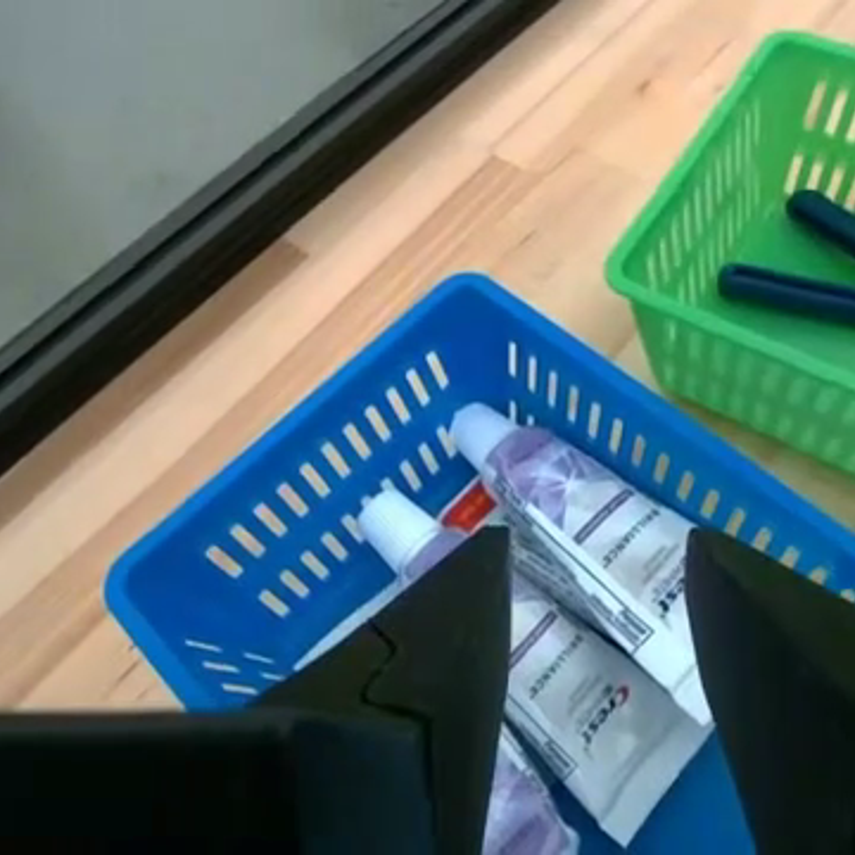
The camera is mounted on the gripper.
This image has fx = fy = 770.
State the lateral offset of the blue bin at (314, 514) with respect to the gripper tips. Should be 2.6 inches to the left.
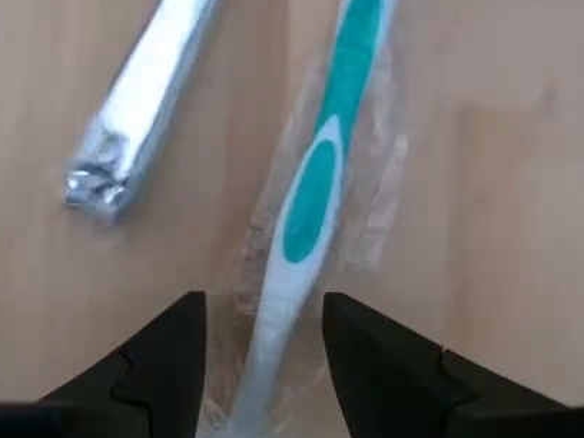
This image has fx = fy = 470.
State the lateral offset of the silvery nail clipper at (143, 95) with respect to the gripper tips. Should be 1.2 inches to the left.
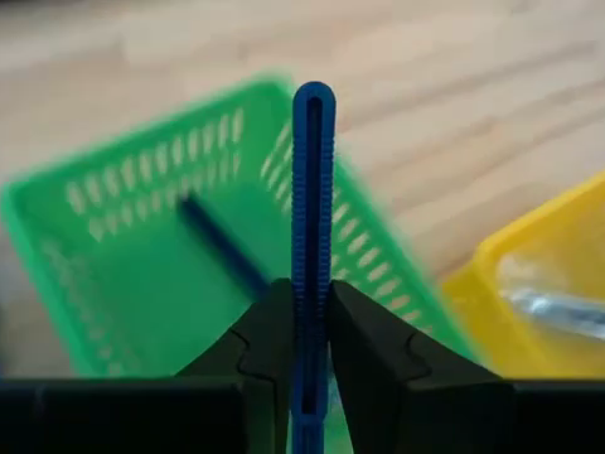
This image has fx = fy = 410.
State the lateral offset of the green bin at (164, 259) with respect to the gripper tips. Should be 2.4 inches to the left.
